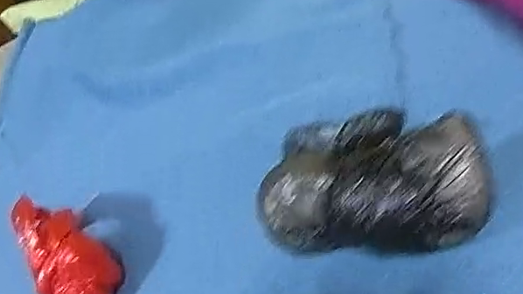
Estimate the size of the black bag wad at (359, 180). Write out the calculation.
Actual size ≈ 11.0 cm
Opposite edges: (261, 180), (492, 180)
Size in pixels = 492 - 261 = 231 px
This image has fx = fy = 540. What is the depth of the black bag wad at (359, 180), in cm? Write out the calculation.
Depth = focal length · actual size / size in pixels = 540 · 11.0 / 231 = 25.7 cm
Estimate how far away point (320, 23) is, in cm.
46.8
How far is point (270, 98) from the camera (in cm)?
41.7
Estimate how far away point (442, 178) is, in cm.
22.3
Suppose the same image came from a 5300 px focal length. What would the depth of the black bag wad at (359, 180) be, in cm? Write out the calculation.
Depth = focal length · actual size / size in pixels = 5300 · 11.0 / 231 = 252.4 cm
